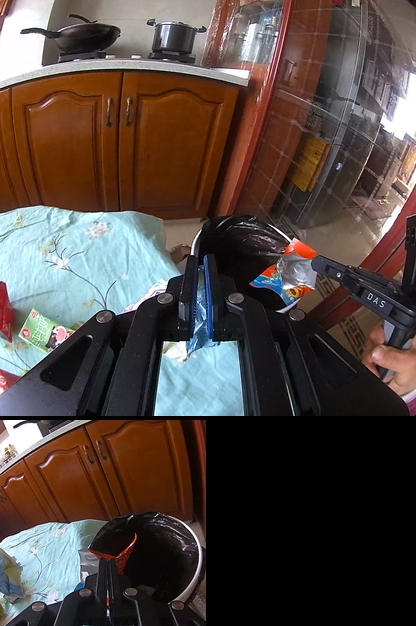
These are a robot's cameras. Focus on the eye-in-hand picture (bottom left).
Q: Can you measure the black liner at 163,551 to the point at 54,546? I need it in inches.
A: 10.7 in.
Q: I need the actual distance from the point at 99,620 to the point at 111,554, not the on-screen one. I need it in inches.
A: 9.1 in.
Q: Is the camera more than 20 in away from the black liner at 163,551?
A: Nope.
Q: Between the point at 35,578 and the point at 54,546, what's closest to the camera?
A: The point at 35,578.
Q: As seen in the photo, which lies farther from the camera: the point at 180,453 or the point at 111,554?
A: The point at 180,453.
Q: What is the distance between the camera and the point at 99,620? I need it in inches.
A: 2.6 in.
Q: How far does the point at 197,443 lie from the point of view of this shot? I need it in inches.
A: 22.3 in.
